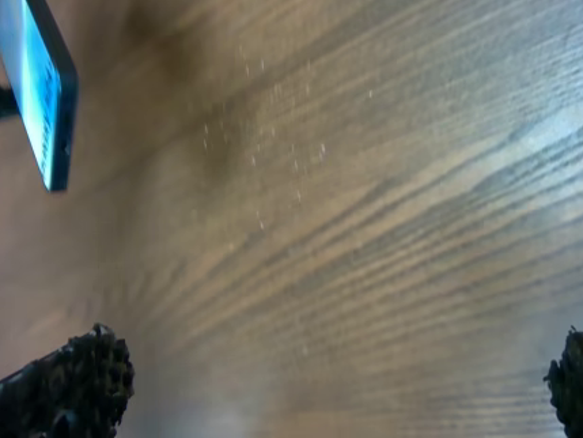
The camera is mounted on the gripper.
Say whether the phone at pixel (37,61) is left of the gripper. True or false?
True
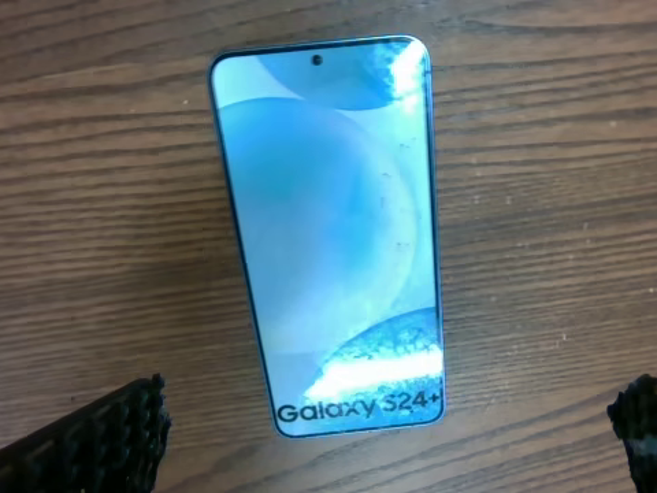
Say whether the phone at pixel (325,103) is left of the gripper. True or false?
True
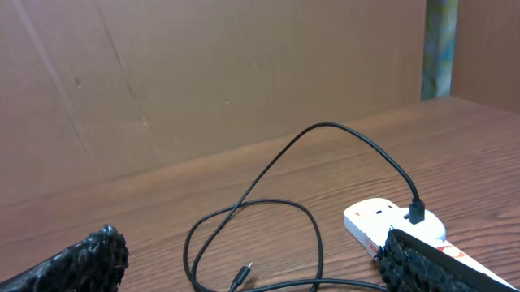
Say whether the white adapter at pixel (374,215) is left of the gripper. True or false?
False
